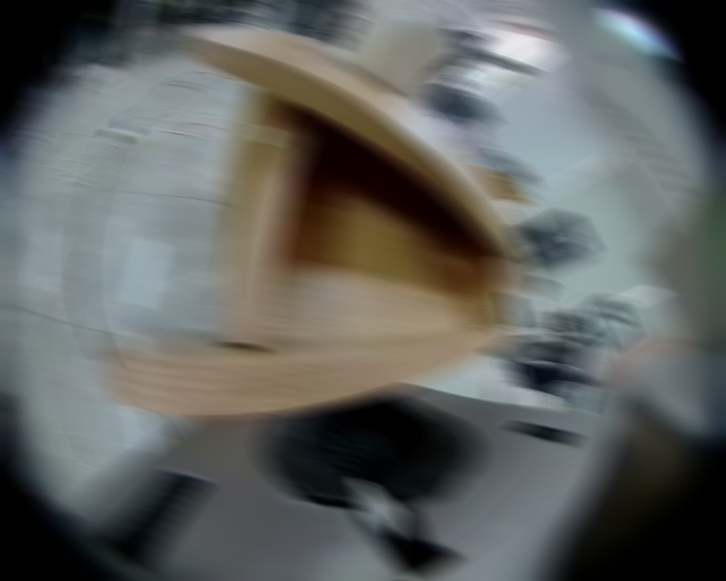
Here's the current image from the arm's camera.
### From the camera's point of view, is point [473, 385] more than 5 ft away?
No

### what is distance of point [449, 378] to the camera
Its depth is about 2.5 ft.

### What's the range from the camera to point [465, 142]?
That's 6.4 ft.

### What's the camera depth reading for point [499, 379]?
The depth is 3.8 ft.

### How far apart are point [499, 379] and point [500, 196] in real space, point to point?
Just about 6.1 ft.

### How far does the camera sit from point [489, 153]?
About 6.8 ft from the camera.

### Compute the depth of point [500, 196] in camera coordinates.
Roughly 4.7 ft.

